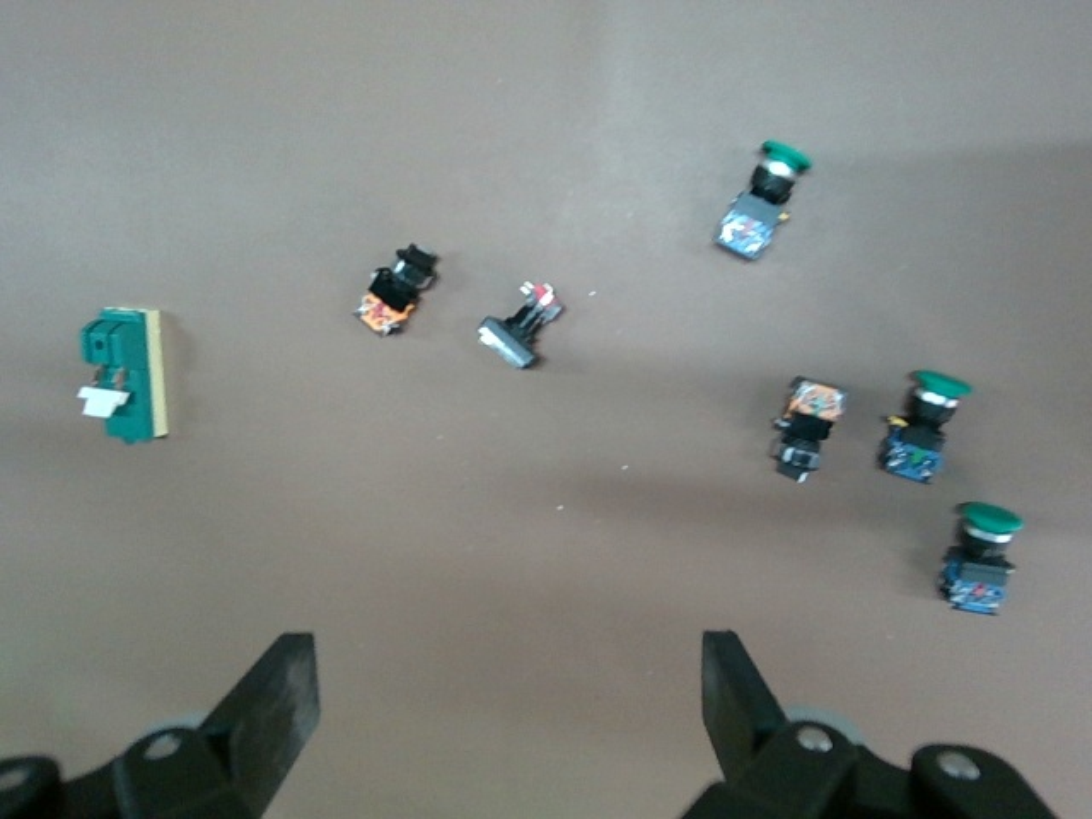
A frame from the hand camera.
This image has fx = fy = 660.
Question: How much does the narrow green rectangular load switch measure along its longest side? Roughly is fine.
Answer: About 12 cm.

